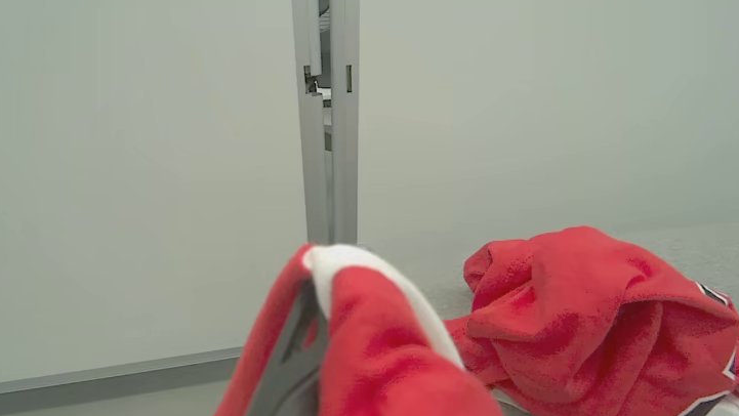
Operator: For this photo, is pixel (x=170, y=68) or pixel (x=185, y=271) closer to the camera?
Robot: pixel (x=170, y=68)
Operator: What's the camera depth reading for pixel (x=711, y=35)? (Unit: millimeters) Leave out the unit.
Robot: 757
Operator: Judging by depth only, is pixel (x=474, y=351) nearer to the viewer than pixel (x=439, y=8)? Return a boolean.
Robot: True
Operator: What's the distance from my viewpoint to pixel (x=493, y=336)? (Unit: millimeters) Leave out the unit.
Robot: 263
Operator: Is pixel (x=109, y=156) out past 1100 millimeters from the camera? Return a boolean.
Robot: False
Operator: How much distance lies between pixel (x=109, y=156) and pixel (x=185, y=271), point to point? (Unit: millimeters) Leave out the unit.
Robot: 185
